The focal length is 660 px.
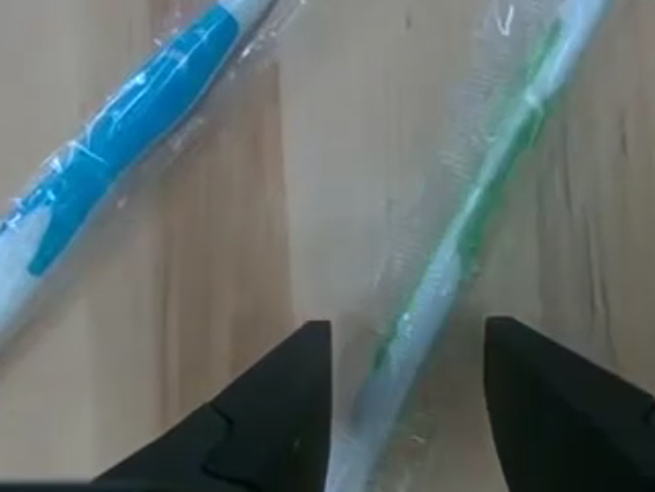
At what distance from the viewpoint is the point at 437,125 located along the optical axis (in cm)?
11.1

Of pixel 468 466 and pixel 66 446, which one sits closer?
pixel 468 466

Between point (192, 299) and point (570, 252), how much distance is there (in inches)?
2.70

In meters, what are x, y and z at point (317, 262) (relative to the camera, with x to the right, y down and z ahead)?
(-0.002, 0.003, 0.118)

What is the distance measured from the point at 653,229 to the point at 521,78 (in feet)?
0.105

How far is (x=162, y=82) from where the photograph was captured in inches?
4.72

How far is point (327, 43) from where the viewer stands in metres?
0.117

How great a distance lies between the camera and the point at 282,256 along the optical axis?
12.1cm

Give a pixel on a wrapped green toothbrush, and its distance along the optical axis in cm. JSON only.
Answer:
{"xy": [484, 203], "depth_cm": 10.9}

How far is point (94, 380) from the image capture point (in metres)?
0.133

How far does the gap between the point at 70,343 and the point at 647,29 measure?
4.73 inches

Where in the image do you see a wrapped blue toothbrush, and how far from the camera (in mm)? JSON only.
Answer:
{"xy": [117, 131], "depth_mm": 122}

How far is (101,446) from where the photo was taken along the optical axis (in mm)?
133

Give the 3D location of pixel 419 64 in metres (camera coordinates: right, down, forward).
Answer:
(0.016, -0.031, 0.112)

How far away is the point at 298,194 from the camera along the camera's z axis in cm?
11.9

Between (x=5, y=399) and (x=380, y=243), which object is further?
(x=5, y=399)

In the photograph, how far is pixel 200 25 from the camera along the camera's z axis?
0.119m

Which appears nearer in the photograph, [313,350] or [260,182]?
[313,350]

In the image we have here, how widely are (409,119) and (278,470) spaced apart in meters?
0.068
